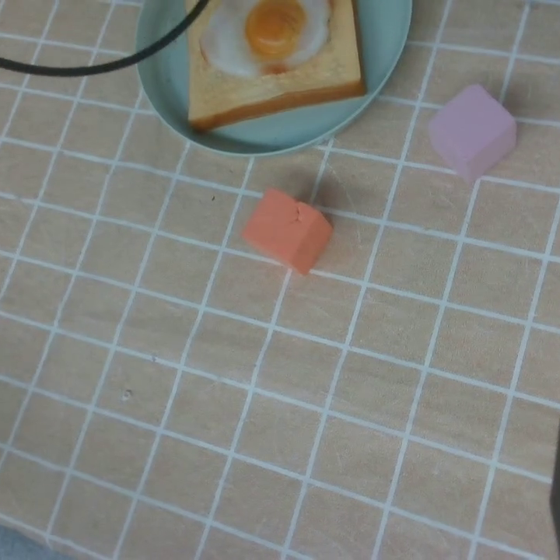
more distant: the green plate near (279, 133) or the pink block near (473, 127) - The green plate
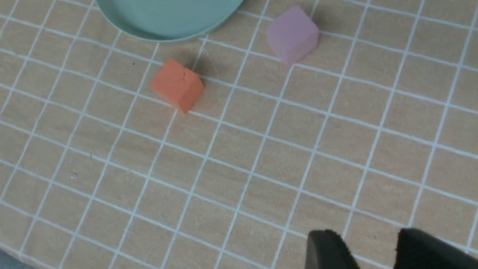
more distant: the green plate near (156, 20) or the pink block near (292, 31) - The green plate
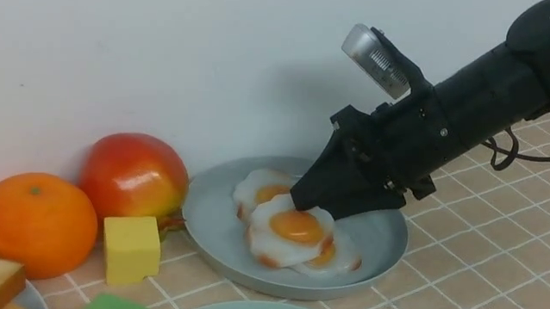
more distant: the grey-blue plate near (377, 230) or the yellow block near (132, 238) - The grey-blue plate
